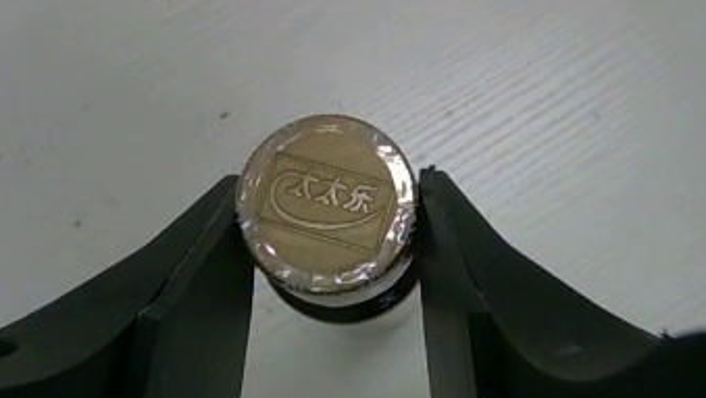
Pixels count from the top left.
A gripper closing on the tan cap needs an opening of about 3 centimetres.
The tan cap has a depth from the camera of 12 centimetres.
